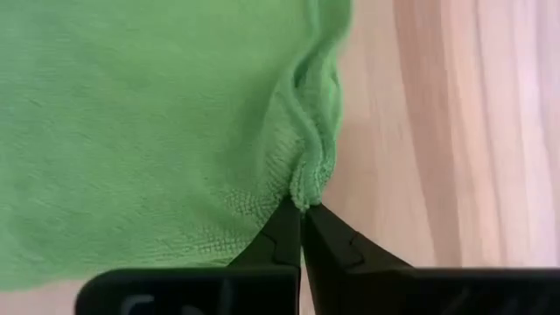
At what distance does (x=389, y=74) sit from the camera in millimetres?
151

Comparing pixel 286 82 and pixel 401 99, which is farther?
pixel 401 99

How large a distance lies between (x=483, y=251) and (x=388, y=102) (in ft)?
0.335

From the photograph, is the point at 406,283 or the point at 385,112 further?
the point at 385,112

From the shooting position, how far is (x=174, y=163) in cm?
12.6

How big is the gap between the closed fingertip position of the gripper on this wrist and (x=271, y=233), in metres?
0.037

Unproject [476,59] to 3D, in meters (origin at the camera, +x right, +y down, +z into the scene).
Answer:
(0.112, -0.056, 0.159)

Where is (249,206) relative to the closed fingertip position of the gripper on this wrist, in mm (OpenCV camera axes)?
(-23, 2, 16)

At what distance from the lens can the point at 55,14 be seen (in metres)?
0.121

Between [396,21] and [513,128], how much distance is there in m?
0.093

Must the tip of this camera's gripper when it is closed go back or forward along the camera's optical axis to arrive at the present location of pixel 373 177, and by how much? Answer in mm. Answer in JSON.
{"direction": "forward", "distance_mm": 40}

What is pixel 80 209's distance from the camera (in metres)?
0.120

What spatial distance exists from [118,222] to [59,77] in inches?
2.63

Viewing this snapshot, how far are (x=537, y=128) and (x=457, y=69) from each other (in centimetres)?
6.3

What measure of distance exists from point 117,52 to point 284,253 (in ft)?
0.376

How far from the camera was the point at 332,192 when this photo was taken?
0.479 feet

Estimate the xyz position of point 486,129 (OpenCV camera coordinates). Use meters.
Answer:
(0.119, -0.017, 0.161)

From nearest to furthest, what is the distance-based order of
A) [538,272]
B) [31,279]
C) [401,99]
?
[538,272] < [31,279] < [401,99]

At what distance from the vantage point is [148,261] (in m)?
0.123

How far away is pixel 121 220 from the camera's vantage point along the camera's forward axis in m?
0.122

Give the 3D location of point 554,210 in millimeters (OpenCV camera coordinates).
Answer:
(165, 31, 168)

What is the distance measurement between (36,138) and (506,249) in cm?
24.6

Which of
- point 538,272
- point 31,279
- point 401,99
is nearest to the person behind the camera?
point 538,272

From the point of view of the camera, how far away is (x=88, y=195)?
12.0cm

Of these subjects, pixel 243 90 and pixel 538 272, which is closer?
pixel 538 272

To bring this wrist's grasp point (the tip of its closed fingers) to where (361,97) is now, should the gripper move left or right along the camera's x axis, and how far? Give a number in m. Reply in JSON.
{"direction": "right", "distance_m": 0.033}

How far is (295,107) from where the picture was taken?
12.4 cm
